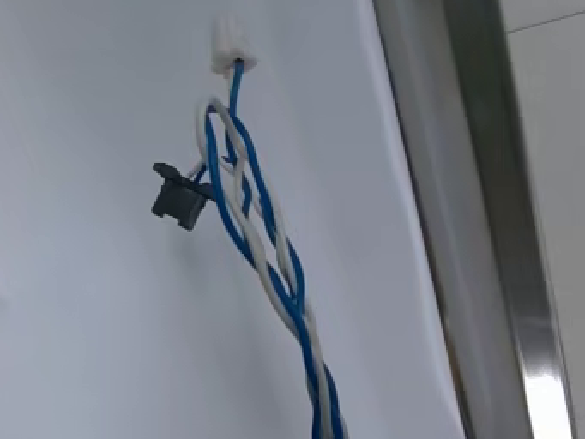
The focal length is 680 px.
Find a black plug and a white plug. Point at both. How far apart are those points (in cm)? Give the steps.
Black plug: at (177, 196), depth ≈ 16.7 cm
White plug: at (229, 38), depth ≈ 16.5 cm
Gap across the image ≈ 4.0 cm
Depth gap = 16.7 - 16.5 = 0.2 cm
Total distance = sqrt(gap across the image^2 + depth gap^2) = sqrt(4.0^2 + 0.2^2) = 4.0 cm
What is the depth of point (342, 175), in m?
0.18
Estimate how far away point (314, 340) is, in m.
0.18
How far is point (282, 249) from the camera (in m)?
0.18
